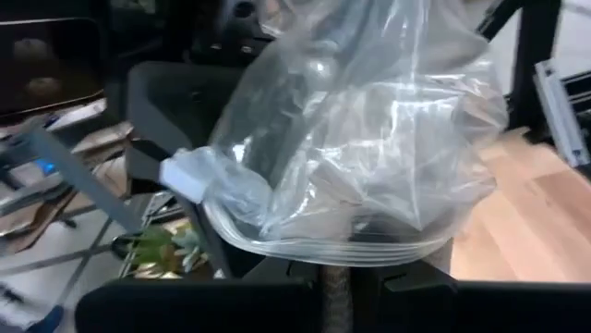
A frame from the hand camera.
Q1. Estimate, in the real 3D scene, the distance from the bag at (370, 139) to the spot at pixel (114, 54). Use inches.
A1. 3.9 inches

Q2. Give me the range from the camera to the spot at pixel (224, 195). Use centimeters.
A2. 9.8 centimeters

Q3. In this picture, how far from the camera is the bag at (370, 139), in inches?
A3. 3.6 inches

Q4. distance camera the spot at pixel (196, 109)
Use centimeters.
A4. 9.9 centimeters

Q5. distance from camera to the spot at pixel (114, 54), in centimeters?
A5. 11.0 centimeters

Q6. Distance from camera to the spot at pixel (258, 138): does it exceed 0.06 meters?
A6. Yes

